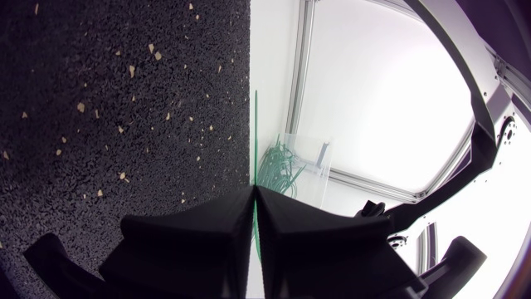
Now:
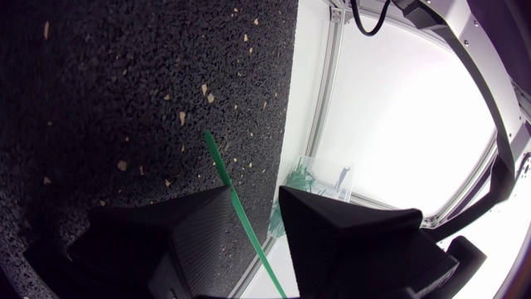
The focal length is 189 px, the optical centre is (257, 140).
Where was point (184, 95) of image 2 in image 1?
[133, 52]
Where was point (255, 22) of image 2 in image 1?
out of view
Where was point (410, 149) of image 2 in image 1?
[391, 123]
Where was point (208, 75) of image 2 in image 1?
[154, 36]
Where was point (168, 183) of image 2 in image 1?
[121, 130]
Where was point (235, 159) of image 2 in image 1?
[191, 118]
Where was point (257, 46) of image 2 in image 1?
[204, 14]
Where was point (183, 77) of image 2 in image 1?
[132, 38]
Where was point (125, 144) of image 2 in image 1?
[84, 89]
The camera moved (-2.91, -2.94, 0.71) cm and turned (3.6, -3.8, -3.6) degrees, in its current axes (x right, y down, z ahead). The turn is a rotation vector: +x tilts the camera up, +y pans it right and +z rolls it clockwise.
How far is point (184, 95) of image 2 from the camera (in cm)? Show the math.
Same point in image 1: (133, 52)
Lens distortion: too large to triangulate
Estimated depth ~ 8.7 cm
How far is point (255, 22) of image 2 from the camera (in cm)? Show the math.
Same point in image 1: out of view, so can't triangulate
Estimated depth ~ 11.6 cm
